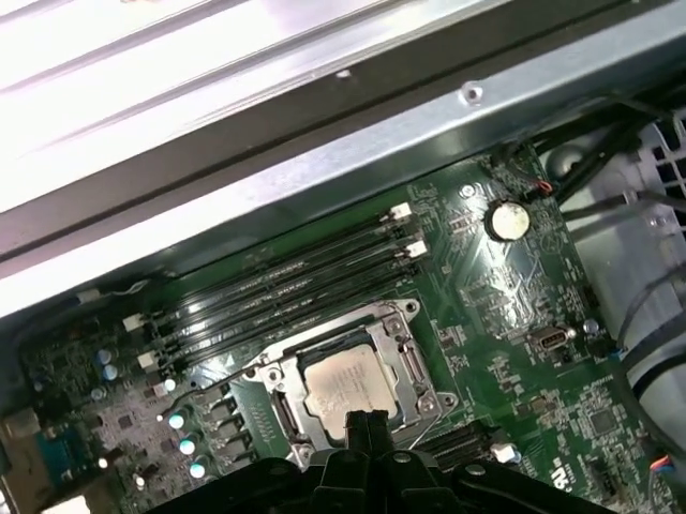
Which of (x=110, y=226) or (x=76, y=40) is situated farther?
(x=76, y=40)

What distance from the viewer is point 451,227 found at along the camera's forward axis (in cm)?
23.3

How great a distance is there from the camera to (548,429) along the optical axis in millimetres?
234

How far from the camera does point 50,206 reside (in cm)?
8.0

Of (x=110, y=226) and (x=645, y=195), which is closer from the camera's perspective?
(x=110, y=226)

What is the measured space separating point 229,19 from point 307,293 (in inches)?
6.55

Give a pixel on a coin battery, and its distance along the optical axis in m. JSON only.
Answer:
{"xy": [506, 221], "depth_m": 0.228}

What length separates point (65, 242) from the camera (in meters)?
0.08

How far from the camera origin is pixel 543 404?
232 millimetres

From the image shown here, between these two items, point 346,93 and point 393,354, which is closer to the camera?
point 346,93

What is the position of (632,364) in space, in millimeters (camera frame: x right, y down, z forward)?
(143, 50, 206)

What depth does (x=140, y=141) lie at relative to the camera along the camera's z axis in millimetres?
245

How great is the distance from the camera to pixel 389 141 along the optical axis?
0.267ft

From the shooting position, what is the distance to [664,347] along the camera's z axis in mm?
249

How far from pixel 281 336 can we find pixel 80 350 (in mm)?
112

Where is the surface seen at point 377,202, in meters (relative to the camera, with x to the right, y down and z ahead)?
(0.019, -0.032, 0.229)

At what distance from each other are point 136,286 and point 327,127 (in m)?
0.17

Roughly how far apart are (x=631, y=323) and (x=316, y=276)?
0.19 metres
